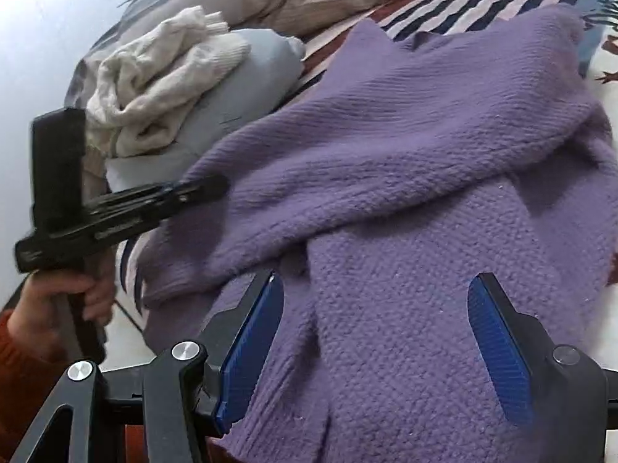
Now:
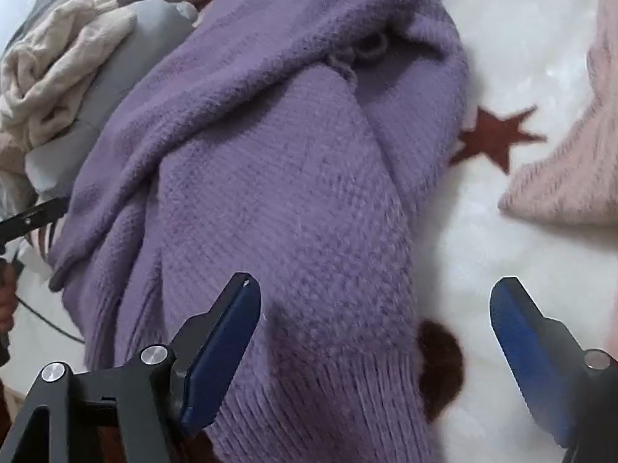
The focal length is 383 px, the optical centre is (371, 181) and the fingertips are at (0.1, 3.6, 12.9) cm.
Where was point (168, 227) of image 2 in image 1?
[330, 314]
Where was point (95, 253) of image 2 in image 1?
[210, 297]
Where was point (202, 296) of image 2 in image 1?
[378, 394]
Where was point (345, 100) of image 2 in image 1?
[523, 214]
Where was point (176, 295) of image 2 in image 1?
[349, 390]
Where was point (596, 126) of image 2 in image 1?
out of view
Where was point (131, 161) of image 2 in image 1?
[271, 225]
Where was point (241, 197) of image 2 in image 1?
[412, 294]
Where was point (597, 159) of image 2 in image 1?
out of view
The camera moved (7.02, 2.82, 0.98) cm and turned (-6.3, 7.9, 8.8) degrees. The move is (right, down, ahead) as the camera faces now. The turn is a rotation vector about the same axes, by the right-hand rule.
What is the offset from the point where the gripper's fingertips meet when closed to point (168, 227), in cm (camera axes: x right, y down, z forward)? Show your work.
Match in image 1: (330, 314)
Lens distortion: too large to triangulate
Depth ≈ 18.6 cm
Right of the camera ≈ -11.0 cm
Down from the camera ≈ 2.5 cm
From the fingertips = (right, down, depth) - fingertips = (-11.0, 2.5, 18.6) - (0.1, 3.6, 12.9) = (-11.1, -1.1, 5.7) cm
Would closing now pinch that exact spot? no
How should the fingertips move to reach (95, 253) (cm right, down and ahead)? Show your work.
Match in image 1: (210, 297)
Lens distortion: too large to triangulate
Depth ≈ 24.4 cm
Right of the camera ≈ -22.2 cm
Down from the camera ≈ 5.8 cm
From the fingertips = (right, down, depth) - fingertips = (-22.2, 5.8, 24.4) - (0.1, 3.6, 12.9) = (-22.3, 2.2, 11.5) cm
Would closing now pinch that exact spot? no
